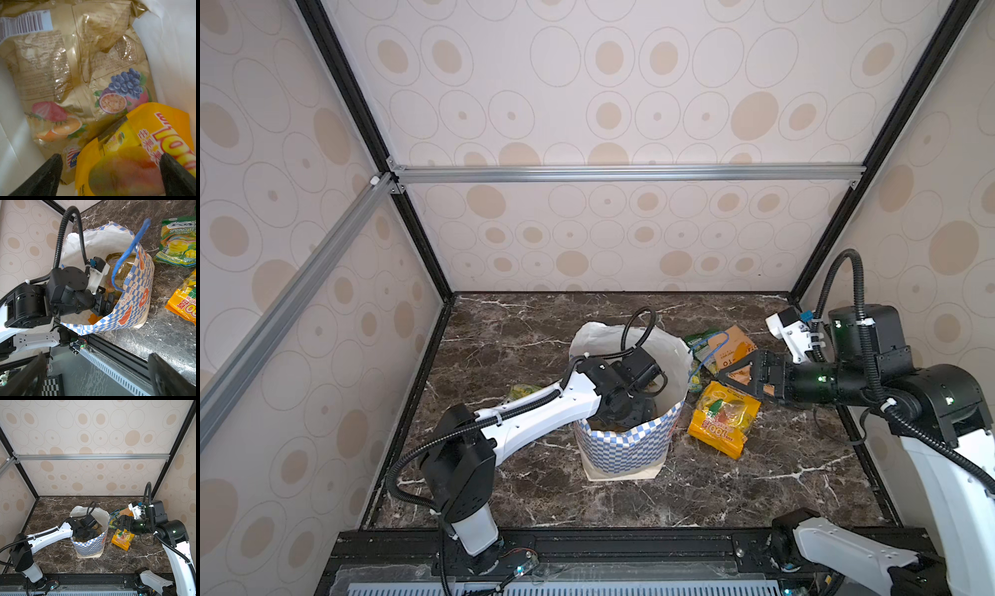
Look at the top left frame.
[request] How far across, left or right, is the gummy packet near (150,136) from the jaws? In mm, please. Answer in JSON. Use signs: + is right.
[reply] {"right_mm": 40}
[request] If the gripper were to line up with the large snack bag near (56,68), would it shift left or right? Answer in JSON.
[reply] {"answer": "left"}
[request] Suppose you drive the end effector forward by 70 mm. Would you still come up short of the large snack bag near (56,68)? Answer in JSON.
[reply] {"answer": false}
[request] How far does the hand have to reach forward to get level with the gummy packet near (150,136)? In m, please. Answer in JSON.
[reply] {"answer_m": 0.018}
